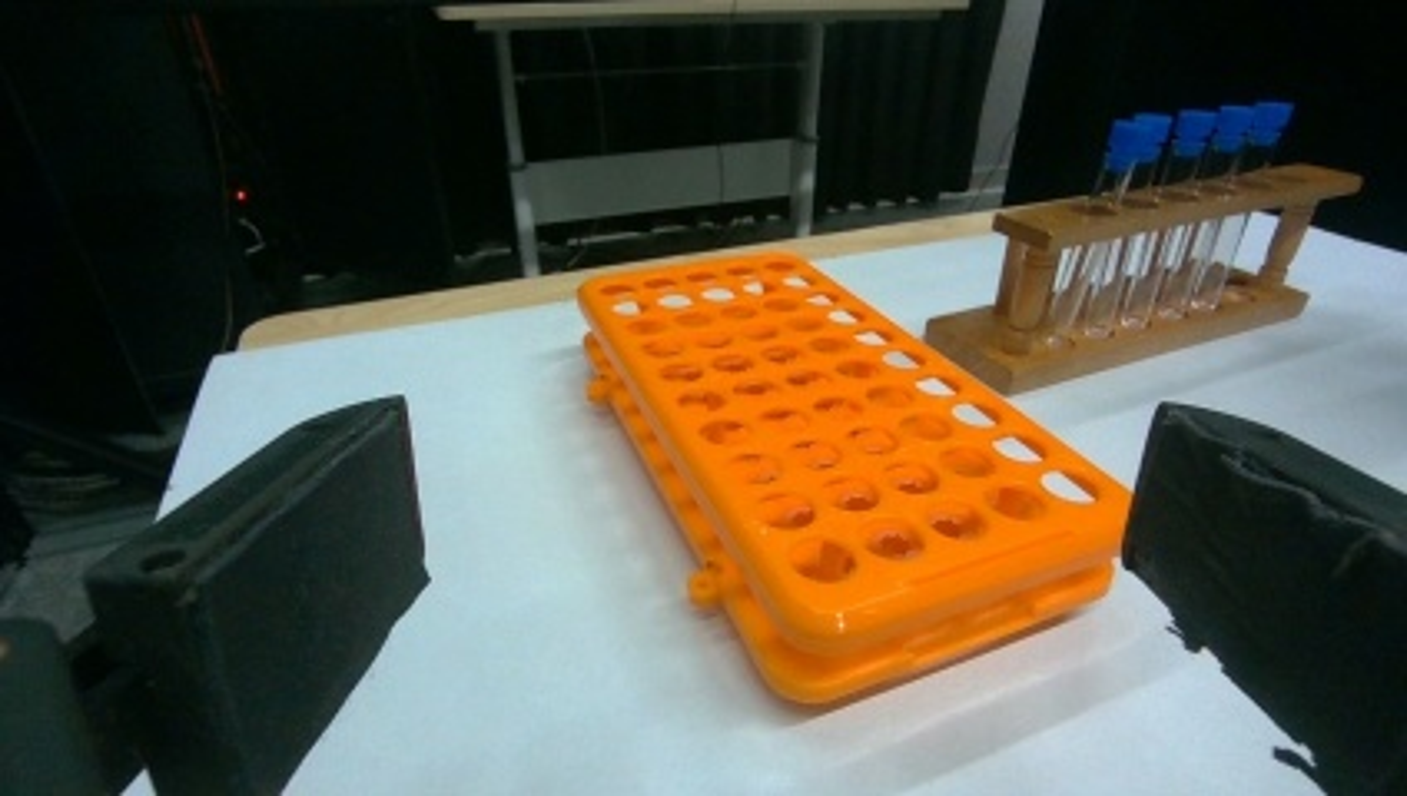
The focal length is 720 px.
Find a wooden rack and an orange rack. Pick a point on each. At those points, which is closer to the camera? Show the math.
Wooden rack: pixel (990, 336), depth ≈ 38.7 cm
Orange rack: pixel (900, 525), depth ≈ 21.3 cm
Depths: 21.3 < 38.7
Answer: orange rack
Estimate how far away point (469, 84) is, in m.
2.011
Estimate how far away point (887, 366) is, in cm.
29.4
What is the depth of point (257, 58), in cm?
167.1
